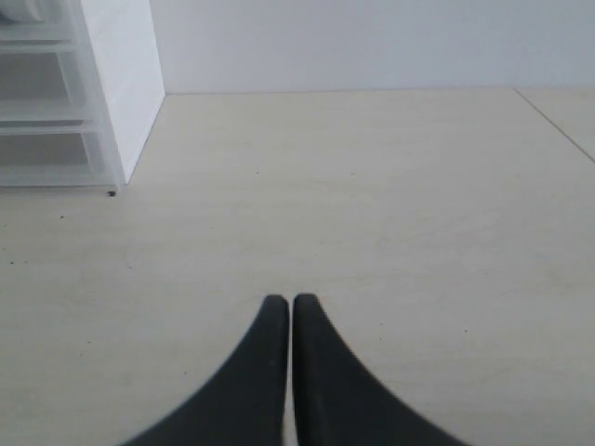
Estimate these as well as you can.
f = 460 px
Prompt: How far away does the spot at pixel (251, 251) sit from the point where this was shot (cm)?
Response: I'd say 39.3 centimetres.

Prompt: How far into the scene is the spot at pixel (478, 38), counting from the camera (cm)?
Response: It's about 62.4 centimetres away.

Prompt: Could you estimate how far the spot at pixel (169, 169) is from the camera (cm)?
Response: Close to 49.8 centimetres.

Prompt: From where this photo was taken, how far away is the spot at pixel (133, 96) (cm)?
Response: The depth is 50.1 centimetres.

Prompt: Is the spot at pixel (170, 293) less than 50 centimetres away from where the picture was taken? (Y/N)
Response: Y

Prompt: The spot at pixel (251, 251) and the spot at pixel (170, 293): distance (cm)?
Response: My estimate is 7.6 centimetres.

